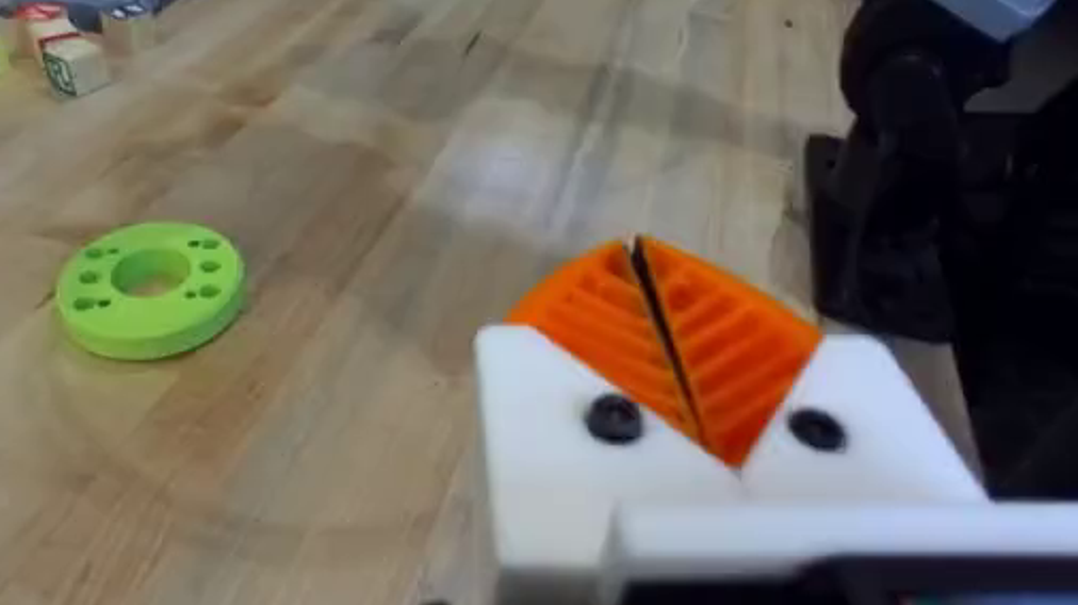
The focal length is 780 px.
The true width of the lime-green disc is 3.5 inches.
